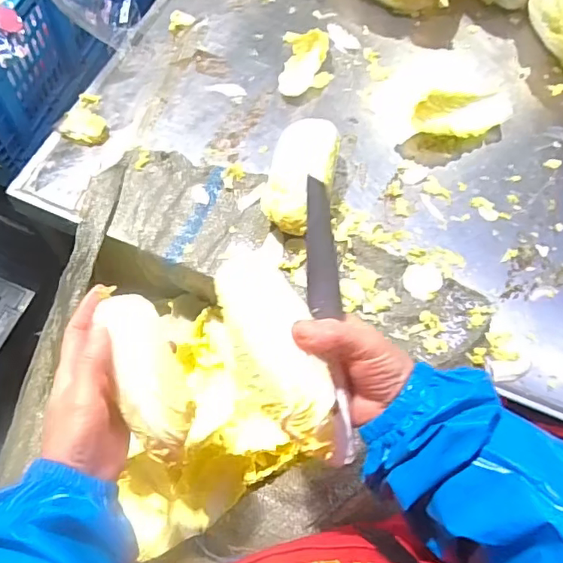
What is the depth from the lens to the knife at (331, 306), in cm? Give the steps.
Opposite edges: (309, 175), (345, 465)
Real size across the view ≈ 20.8 cm
Size in the image = √((345 - 309)² + (465 - 175)²) = 292 px
Focal length ≈ 530 px
Distance = focal length · real size / size in the image = 530 · 20.8 / 292 = 37.8 cm
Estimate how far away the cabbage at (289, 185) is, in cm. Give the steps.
Opposite edges: (318, 118), (286, 234)
Real size across the view ≈ 14.2 cm
Size in the image = √((318 - 286)² + (234 - 118)²) = 120 px
Distance = focal length · real size / size in the image = 530 · 14.2 / 120 = 62.7 cm
